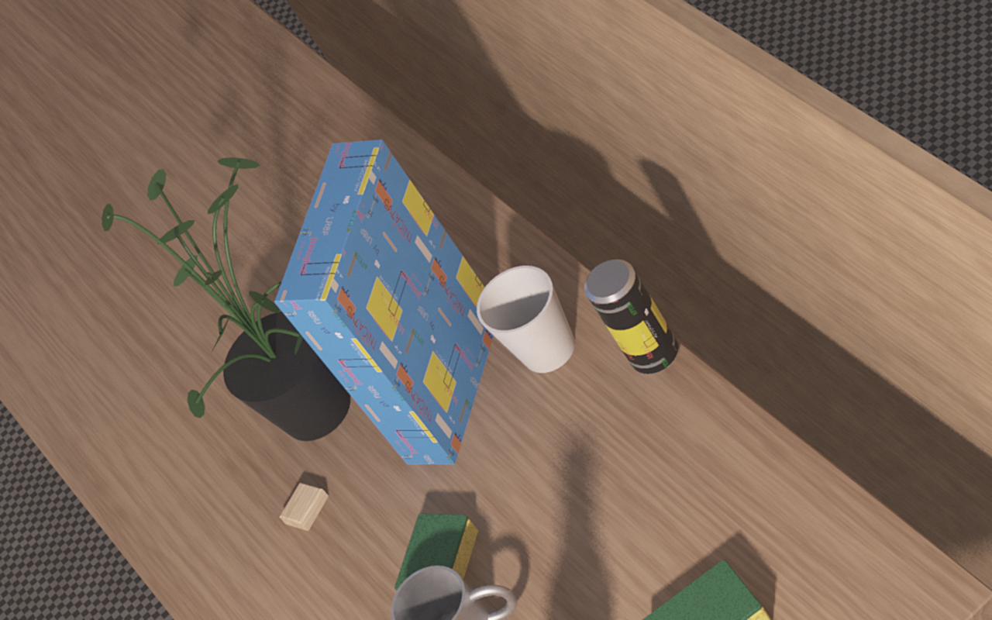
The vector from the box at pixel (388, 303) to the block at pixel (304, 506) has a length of 0.27 metres.
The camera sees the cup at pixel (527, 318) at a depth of 2.34 metres.
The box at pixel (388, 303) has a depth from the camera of 2.19 metres.
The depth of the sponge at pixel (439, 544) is 2.20 metres.
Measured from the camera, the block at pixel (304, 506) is 2.32 metres away.
